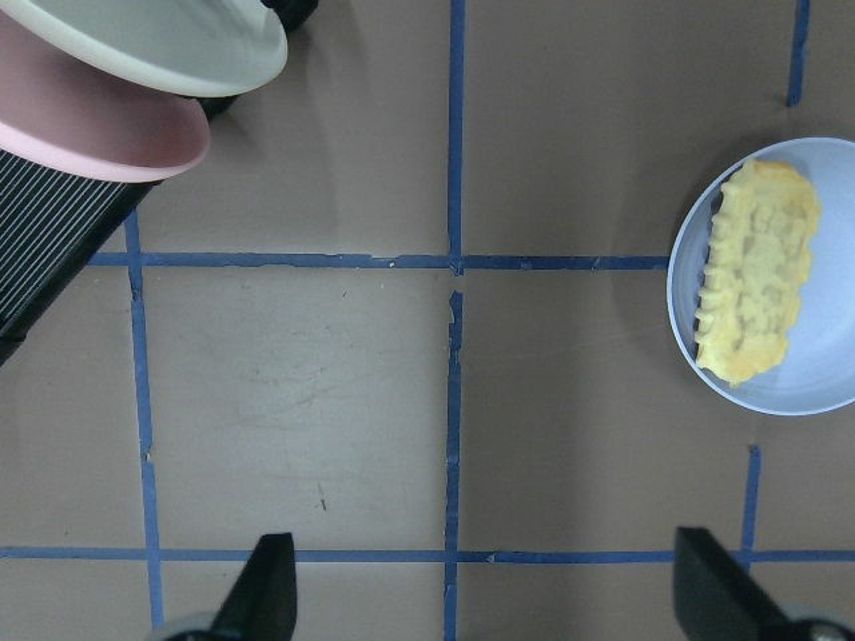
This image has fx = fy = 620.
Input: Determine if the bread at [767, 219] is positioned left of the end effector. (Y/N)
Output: N
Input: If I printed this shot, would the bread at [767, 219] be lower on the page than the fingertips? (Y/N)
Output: N.
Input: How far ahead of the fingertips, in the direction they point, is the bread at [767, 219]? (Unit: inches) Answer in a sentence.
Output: The forward offset of the bread at [767, 219] from the gripper's fingertips along the tool axis is 10.5 inches.
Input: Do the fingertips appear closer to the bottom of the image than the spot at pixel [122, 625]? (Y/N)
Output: N.
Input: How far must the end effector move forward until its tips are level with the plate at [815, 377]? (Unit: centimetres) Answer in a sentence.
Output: Projected onto the approach axis, the distance from the fingertips to the plate at [815, 377] comes to 31.4 centimetres.
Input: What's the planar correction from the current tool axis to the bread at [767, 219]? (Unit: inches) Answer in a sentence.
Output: The sideways and vertical offset from the gripper's axis to the bread at [767, 219] is 8.2 inches right and 3.8 inches up.
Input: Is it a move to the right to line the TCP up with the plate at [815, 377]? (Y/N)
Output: Y
